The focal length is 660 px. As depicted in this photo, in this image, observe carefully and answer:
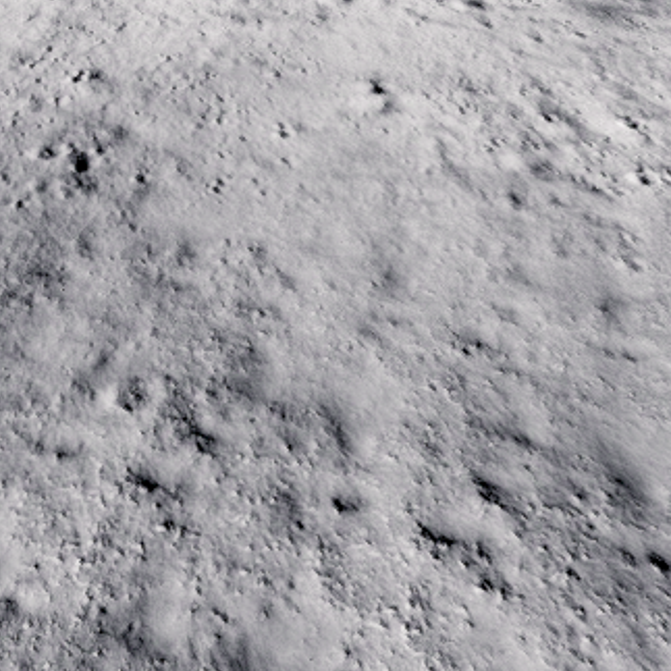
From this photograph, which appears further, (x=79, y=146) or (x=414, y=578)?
(x=79, y=146)

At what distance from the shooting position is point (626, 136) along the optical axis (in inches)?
671

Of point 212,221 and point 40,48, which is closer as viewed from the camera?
point 212,221

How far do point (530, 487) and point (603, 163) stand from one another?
402 inches

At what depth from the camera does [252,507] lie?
8.82 metres

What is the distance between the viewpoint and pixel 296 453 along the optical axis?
9.55 metres

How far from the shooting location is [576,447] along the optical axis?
9569 millimetres

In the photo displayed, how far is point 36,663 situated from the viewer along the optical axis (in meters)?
7.24

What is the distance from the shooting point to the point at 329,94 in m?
19.2

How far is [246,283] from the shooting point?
41.9ft

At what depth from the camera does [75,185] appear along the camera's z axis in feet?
50.9

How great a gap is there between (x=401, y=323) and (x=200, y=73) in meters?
12.2

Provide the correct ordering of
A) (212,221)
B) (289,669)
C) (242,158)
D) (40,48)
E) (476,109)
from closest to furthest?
(289,669)
(212,221)
(242,158)
(476,109)
(40,48)

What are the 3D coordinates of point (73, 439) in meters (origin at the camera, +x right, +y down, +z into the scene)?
(-3.81, 1.57, 9.83)

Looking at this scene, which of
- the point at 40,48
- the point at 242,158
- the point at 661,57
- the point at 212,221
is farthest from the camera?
the point at 40,48

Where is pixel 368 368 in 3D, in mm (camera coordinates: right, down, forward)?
(576, 593, 10991)

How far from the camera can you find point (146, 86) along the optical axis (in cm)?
1961

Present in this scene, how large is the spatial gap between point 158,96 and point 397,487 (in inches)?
566

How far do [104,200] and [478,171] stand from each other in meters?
8.53

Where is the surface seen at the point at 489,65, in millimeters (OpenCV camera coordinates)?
(4655, -7971, 20455)

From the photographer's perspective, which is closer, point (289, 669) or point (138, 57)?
point (289, 669)

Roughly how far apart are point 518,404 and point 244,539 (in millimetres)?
4734

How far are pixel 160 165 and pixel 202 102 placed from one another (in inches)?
137
